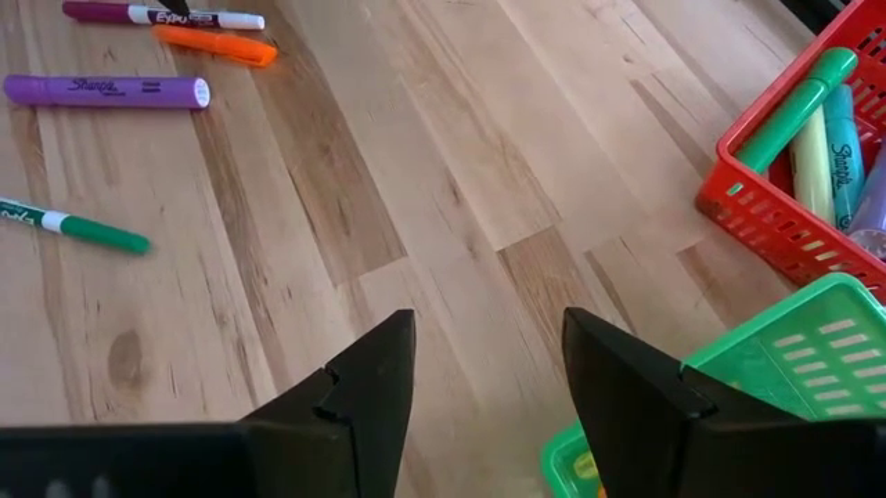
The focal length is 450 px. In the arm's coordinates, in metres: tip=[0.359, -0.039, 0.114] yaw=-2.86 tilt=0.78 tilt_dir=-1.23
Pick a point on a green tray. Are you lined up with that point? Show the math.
Green tray: at (803, 346)
Where the gripper would land if it went straight down: (488, 387)
Gap right in the picture ≈ 0.147 m
Gap up in the picture ≈ 0.016 m
Picture right, in the arm's axes = (cos(yaw), sin(yaw)) = (cos(-2.86), sin(-2.86)) = (-0.961, -0.278)
Picture up, in the arm's axes = (-sin(yaw), cos(yaw)) = (0.278, -0.961)
Move = gap right · picture right + gap up · picture up = 0.147 · (-0.961, -0.278) + 0.016 · (0.278, -0.961) = (-0.137, -0.056) m
New position = tip + move = (0.359, -0.039) + (-0.137, -0.056) = (0.222, -0.095) m
Length of the move = √((-0.137)² + (-0.056)²) = 0.148 m
Lined up (within 0.02 m)? 0.148 ≥ 0.02, so no
